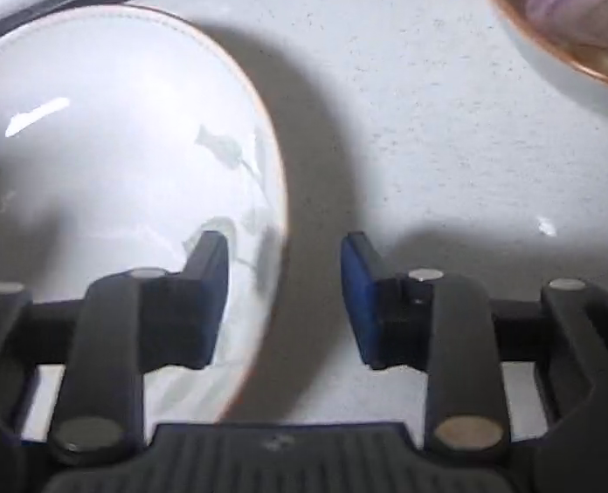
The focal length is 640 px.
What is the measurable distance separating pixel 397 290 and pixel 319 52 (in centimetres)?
15.1

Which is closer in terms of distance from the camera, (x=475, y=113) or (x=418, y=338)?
(x=418, y=338)

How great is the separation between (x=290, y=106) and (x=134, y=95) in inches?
2.29

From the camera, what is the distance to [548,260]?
0.622ft

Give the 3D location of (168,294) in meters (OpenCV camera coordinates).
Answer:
(-0.020, 0.008, 0.097)

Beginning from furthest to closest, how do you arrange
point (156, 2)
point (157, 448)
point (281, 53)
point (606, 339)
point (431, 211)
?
point (156, 2) → point (281, 53) → point (431, 211) → point (606, 339) → point (157, 448)

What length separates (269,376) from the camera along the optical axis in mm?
205

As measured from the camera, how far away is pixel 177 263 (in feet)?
0.716

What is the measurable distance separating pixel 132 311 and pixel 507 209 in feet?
0.469

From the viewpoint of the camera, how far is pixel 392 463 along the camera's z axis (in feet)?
0.190

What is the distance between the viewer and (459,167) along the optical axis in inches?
8.06

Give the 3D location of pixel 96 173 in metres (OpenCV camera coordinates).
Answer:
(-0.081, -0.027, 0.242)

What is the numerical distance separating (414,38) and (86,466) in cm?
19.9

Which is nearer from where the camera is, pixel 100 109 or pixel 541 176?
pixel 541 176

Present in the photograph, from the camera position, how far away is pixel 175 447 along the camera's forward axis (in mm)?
59

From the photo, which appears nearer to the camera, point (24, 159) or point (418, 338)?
point (418, 338)

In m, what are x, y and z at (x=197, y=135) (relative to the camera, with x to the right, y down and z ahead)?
(-0.037, -0.038, 0.220)

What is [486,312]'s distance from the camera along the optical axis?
8.7 cm

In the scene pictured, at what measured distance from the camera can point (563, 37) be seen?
131mm

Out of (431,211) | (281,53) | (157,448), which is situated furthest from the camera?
(281,53)

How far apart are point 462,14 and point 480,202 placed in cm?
7.2

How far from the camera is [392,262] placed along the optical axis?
0.204 m

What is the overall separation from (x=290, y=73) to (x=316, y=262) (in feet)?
0.238
